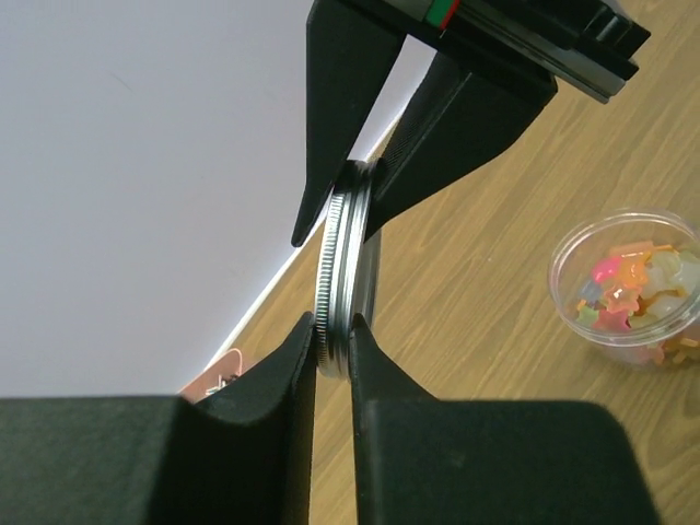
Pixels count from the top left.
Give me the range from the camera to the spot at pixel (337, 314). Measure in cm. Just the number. 12.6
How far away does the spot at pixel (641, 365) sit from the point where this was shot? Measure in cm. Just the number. 26.2
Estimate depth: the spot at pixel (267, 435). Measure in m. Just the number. 0.056
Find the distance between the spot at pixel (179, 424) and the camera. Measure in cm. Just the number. 3.7
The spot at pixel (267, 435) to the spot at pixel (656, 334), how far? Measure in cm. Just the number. 25.8
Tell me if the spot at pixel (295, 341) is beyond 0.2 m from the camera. no
